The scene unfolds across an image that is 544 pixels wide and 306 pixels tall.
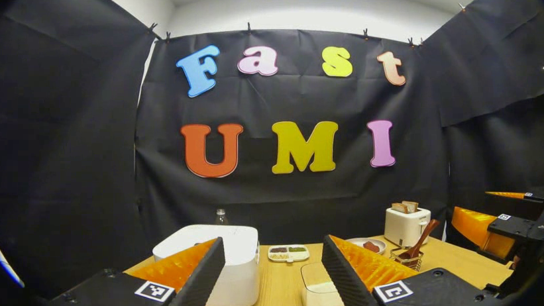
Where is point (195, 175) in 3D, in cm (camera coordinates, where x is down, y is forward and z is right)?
(12.1, 96.1, -36.4)

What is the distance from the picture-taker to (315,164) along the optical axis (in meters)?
0.986

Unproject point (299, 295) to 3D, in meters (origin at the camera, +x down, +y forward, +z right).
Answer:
(0.408, 0.417, 0.065)

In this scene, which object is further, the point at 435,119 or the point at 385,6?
the point at 385,6

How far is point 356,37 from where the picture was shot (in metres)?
1.061

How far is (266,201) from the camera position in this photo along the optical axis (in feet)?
3.177

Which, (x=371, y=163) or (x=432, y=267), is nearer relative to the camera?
(x=432, y=267)

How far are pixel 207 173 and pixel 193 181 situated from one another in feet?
0.267

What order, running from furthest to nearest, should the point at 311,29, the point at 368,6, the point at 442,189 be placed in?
the point at 368,6, the point at 311,29, the point at 442,189

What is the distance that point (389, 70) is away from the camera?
0.990 m

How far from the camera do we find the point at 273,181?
0.978 metres

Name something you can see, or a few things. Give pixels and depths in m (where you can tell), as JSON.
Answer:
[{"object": "white toaster", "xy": [405, 224], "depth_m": 0.605}, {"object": "bottle", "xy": [219, 216]}, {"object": "small divided dish", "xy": [289, 252], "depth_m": 0.705}, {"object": "white rice cooker", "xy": [230, 263]}, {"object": "wire chopstick holder", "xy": [406, 258]}]

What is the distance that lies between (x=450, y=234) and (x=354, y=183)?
2.434 ft

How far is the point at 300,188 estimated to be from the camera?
0.978 meters

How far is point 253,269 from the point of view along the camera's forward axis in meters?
0.353

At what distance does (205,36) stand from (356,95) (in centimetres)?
95.6

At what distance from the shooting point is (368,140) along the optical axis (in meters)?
0.982

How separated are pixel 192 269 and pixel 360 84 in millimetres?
1149
